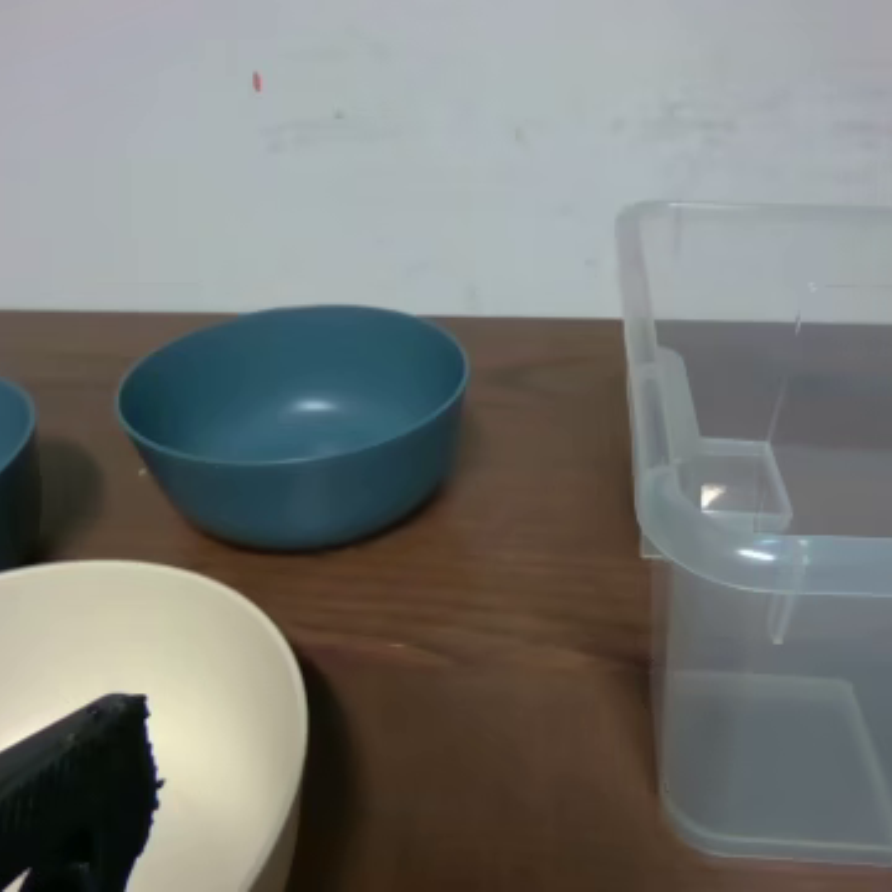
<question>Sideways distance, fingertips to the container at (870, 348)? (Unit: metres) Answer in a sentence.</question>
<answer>Lining my fingers up with the container at (870, 348) takes a sideways move of 0.178 m to the right.</answer>
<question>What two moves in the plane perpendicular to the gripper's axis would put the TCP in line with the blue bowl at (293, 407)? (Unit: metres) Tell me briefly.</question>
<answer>Go 0.133 m to the left and 0.113 m down.</answer>
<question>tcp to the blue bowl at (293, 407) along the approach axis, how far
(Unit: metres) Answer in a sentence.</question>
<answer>Ignoring sideways offset, the blue bowl at (293, 407) is ahead of the fingertips along the gripper's pointing direction by 0.360 m.</answer>
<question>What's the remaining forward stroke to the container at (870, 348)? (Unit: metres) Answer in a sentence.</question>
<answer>Measured along the approach axis, the fingertips are short of the container at (870, 348) by 0.318 m.</answer>
